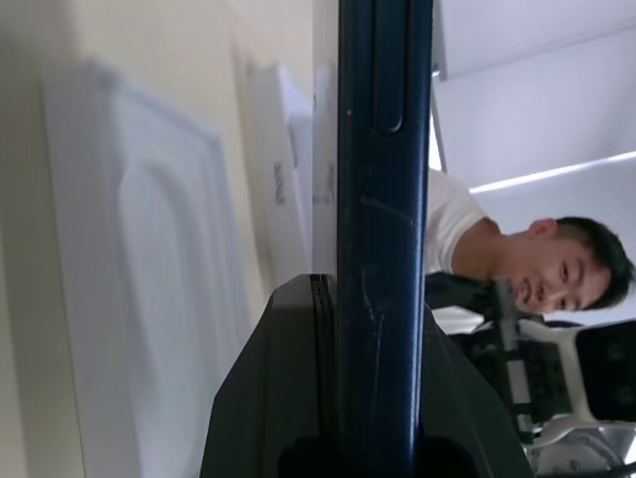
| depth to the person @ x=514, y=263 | 90.9 cm. |
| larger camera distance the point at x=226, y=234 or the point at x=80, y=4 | The point at x=226, y=234. |
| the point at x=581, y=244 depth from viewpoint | 89.3 cm. |
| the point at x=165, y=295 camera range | 19.4 cm. |
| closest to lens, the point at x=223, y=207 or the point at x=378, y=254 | The point at x=378, y=254. |
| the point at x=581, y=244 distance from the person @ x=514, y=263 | 11.9 cm. |
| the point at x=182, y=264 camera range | 21.1 cm. |
